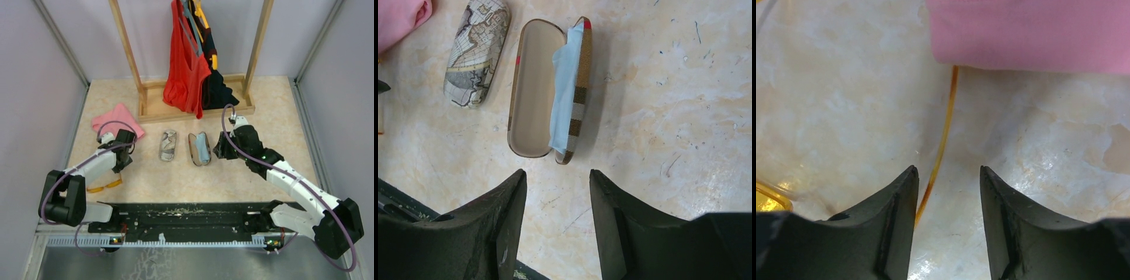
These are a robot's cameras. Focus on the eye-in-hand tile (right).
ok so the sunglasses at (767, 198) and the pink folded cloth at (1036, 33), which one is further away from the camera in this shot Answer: sunglasses
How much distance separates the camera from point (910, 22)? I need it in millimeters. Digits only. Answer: 140
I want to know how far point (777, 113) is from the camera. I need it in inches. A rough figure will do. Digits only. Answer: 7
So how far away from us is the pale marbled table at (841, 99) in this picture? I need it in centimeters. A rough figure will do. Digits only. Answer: 16
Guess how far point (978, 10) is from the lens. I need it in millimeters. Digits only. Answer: 111
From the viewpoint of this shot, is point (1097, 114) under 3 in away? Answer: Nope.
